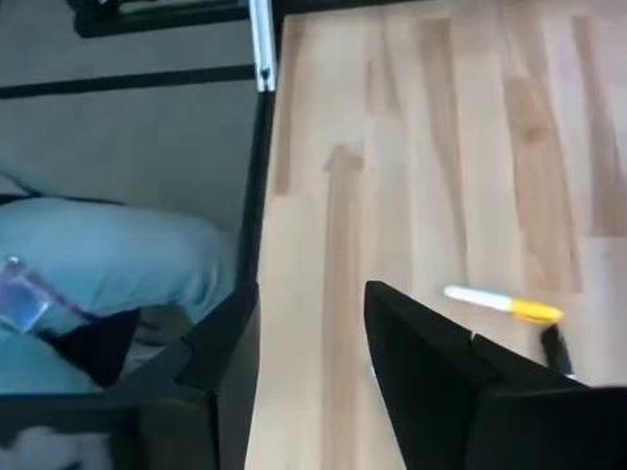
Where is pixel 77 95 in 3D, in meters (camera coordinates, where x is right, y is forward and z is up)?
(-0.922, 1.586, 0.545)

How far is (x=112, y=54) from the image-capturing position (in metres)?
1.63

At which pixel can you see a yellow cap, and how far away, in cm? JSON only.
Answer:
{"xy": [538, 312], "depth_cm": 34.4}

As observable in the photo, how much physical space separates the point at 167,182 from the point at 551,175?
1214mm

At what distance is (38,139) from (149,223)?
1237mm

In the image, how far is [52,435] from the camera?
3.4cm

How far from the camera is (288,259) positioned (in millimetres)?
396

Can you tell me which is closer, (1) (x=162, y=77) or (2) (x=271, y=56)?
(2) (x=271, y=56)

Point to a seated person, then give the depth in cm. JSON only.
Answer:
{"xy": [62, 273], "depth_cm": 61.5}

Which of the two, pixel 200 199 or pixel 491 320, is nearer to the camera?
pixel 491 320

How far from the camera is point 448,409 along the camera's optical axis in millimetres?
74

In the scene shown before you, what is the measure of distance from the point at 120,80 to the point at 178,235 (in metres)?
1.22

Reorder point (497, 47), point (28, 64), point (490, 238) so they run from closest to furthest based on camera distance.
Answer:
point (490, 238)
point (497, 47)
point (28, 64)

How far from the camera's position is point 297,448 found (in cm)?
33.8

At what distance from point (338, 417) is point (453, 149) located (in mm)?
263

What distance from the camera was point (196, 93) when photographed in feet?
4.90

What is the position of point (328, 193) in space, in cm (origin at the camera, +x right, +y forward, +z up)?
(1.4, 41.5, 4.0)

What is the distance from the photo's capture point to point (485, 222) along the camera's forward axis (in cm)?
38.5

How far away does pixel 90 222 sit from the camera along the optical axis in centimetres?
64.0
